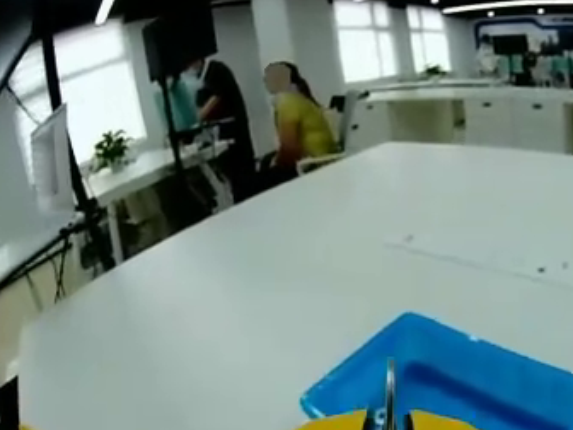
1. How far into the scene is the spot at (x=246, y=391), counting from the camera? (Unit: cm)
31.1 cm
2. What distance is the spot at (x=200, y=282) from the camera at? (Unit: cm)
54.2 cm
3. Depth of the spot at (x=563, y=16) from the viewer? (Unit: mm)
3570 mm
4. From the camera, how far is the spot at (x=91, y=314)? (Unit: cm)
53.5 cm
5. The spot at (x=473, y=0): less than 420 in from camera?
Yes
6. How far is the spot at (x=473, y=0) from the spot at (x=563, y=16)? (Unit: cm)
147.5 cm
